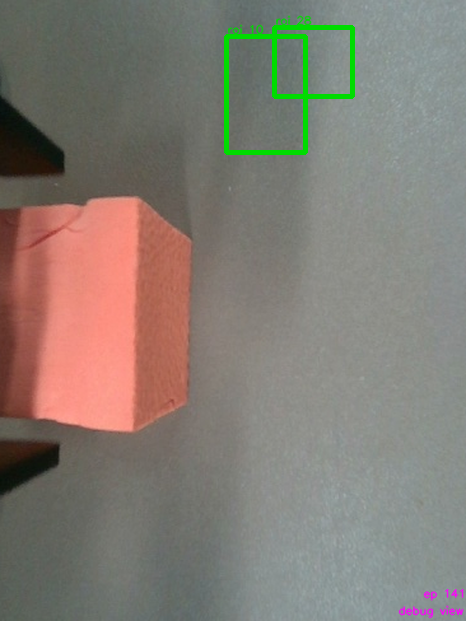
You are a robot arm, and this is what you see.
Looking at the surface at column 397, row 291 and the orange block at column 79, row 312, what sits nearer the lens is the orange block at column 79, row 312.
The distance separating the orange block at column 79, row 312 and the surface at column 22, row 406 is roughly 2.8 cm.
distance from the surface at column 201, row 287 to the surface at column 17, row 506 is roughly 10.9 cm
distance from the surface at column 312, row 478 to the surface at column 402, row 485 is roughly 2.9 cm
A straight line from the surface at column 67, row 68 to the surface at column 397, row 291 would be 14.6 cm long.
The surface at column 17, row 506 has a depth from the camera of 17.9 cm.
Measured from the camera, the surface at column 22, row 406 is 12.1 cm away.
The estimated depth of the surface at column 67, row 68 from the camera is 18.7 cm.
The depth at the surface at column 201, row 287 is 17.3 cm.
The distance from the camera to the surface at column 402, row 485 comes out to 15.9 cm.
